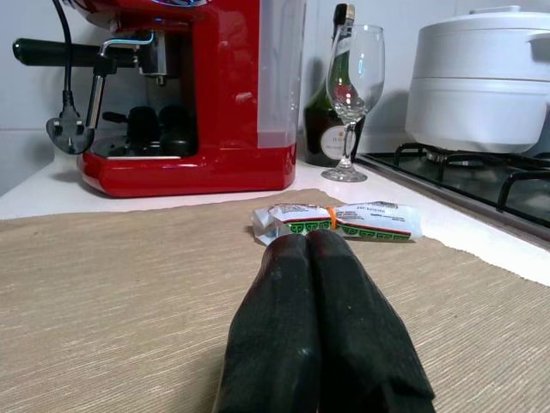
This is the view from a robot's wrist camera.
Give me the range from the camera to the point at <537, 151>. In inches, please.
19.6 inches.
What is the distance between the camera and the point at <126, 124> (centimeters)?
50.6 centimeters.
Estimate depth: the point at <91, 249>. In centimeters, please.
26.3 centimeters.
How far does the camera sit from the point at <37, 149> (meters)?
0.512 meters.
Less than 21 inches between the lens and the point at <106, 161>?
Yes.
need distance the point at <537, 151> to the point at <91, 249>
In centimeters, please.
57.4 centimeters.
